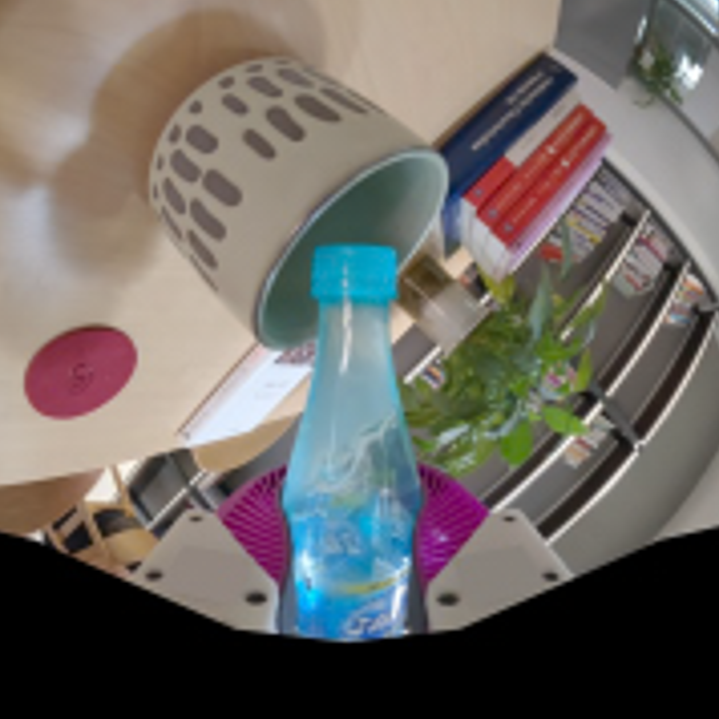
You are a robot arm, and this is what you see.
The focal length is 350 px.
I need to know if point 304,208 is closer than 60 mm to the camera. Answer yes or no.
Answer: No
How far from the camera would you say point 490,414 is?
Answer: Depth: 419 mm.
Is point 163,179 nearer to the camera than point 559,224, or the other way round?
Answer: Point 163,179, it seems.
